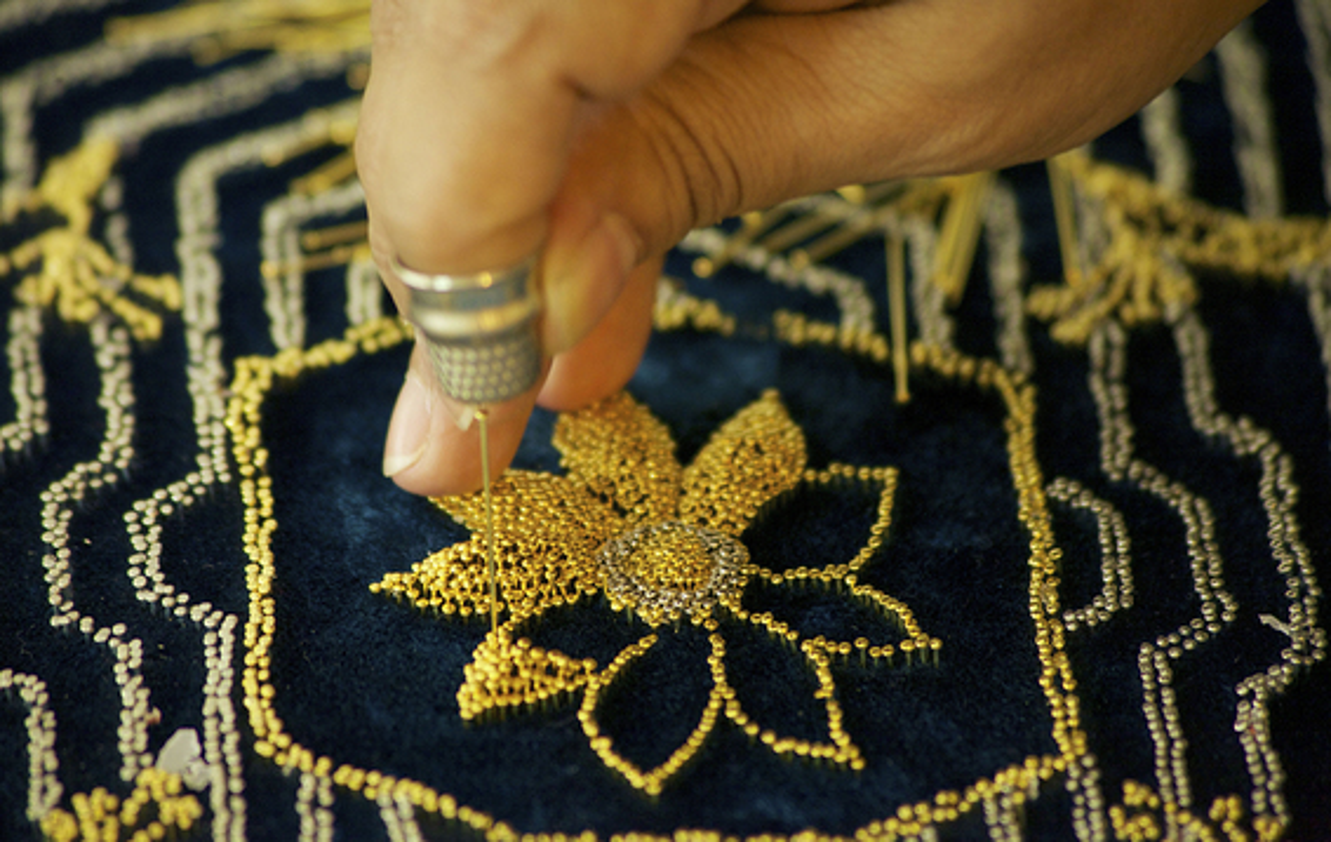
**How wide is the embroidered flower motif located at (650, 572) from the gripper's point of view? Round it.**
6 centimeters

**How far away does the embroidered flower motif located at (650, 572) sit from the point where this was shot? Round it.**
23 centimeters

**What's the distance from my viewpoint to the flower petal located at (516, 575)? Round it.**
23 centimeters

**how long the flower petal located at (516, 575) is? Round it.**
3 centimeters

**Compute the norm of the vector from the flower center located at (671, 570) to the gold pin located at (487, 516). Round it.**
2 centimeters

